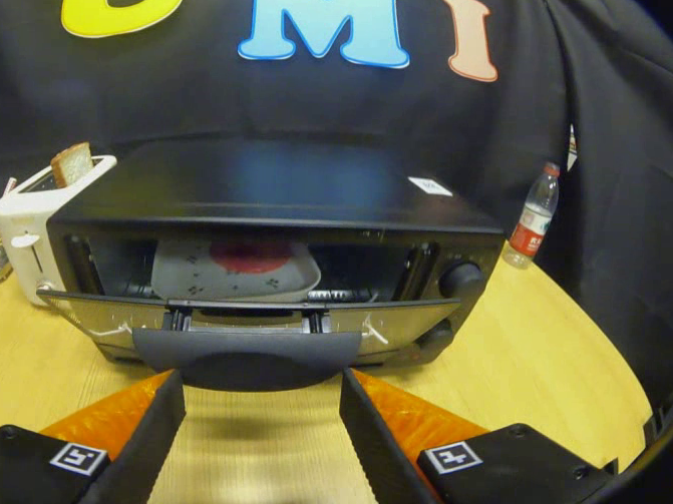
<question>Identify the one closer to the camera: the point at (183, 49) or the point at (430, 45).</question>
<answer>the point at (183, 49)</answer>
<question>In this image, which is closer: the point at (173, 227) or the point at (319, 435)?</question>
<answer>the point at (173, 227)</answer>
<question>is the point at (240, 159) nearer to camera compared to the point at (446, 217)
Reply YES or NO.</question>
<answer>NO</answer>
